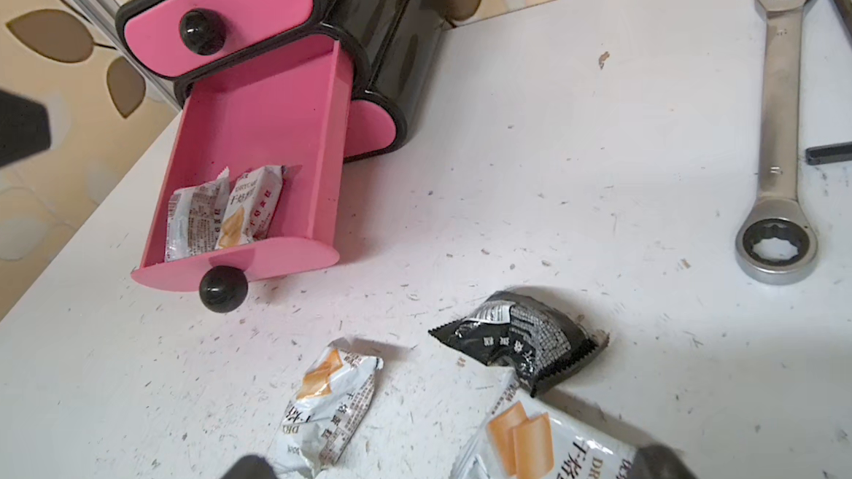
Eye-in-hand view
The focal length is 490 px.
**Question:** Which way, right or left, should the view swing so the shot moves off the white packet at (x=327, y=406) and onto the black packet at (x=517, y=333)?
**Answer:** right

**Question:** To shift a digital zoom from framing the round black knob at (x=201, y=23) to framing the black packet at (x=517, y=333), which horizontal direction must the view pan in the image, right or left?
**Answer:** right

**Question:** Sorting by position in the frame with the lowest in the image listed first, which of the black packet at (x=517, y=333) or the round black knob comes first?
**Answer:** the black packet

